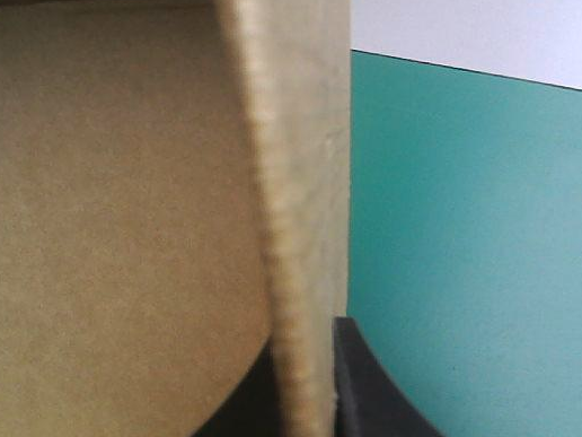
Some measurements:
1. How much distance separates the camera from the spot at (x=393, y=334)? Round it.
41 cm
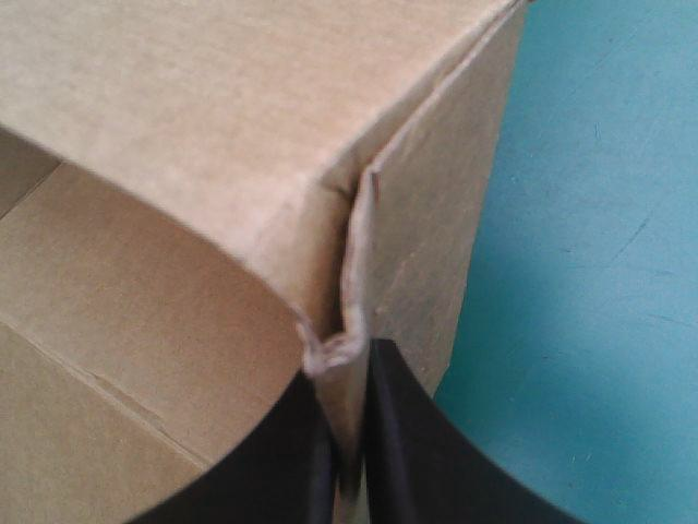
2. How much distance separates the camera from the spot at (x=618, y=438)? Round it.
25 cm
